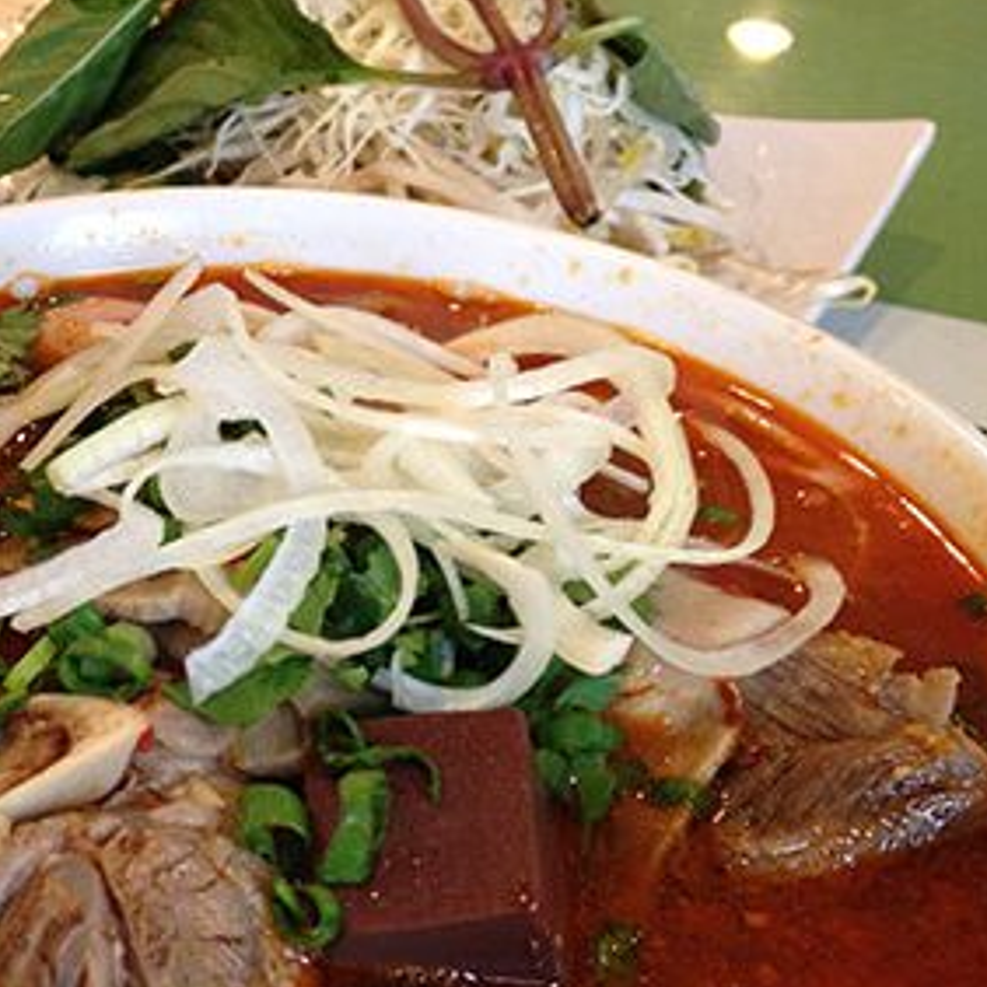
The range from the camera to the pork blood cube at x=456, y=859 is 33 cm.
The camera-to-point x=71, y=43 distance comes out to 52 cm.
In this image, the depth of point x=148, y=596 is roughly 36 cm.
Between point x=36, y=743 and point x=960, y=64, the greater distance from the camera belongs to point x=960, y=64.
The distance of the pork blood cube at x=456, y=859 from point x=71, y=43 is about 24 cm.
